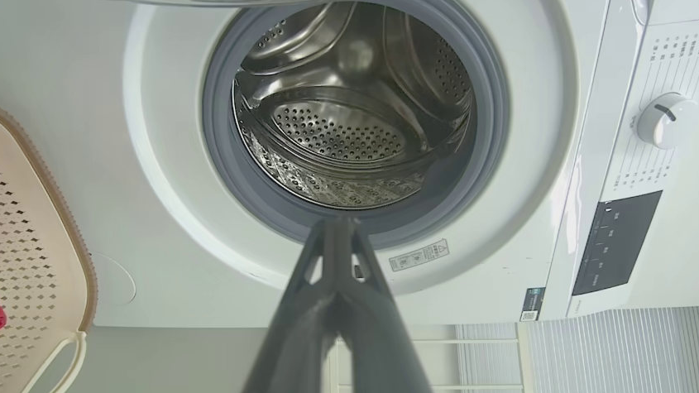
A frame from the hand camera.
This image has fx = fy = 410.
- Judge whether the point at [662, 131] lies more than 70 cm away from the camera.
- No
- Please report the distance between the lens and the point at [109, 240]. A rough figure will do.
- 56 cm
- What is the distance between the camera and the point at [32, 248]? A rough figure will do.
- 48 cm
- What is the distance between the camera and the point at [583, 246]? A rough figure will do.
- 52 cm
